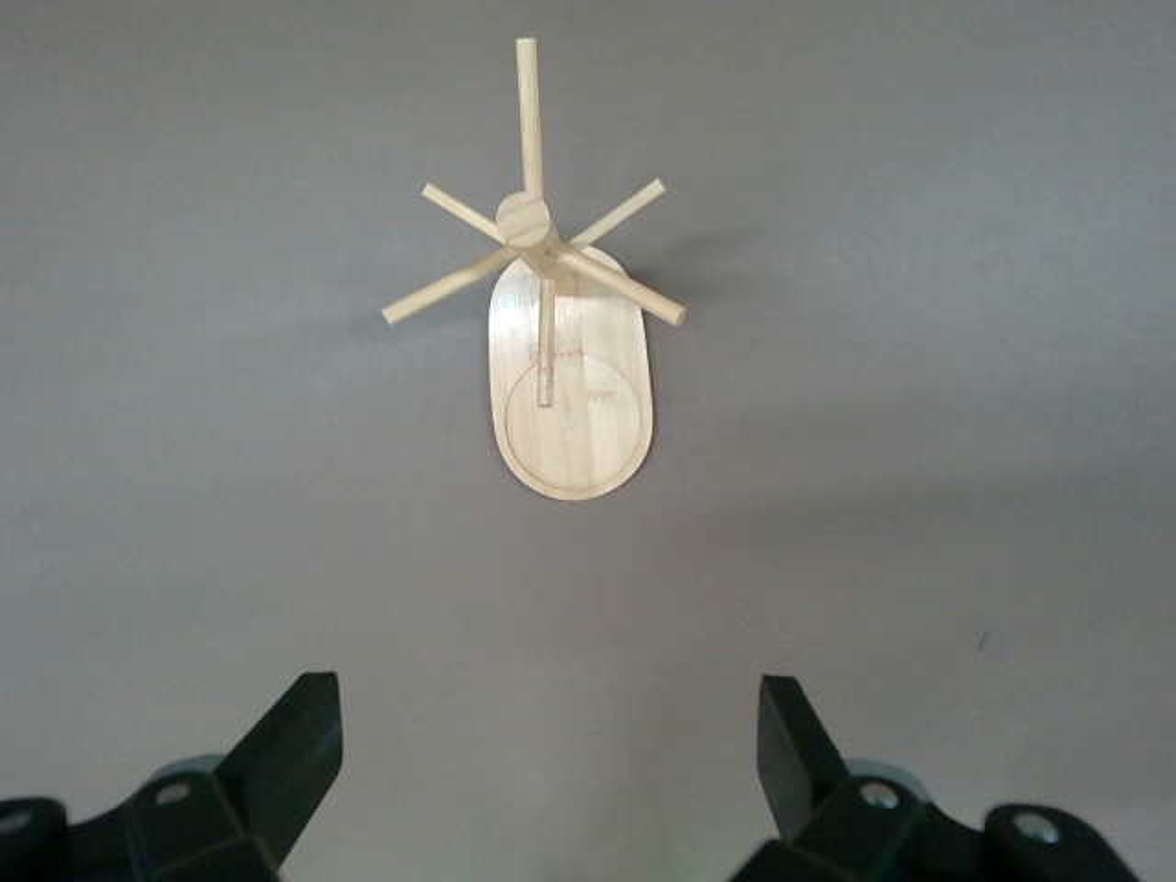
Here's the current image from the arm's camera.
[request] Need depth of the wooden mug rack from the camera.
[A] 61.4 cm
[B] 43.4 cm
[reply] A
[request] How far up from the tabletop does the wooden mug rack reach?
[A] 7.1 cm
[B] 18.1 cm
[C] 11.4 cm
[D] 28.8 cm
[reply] D
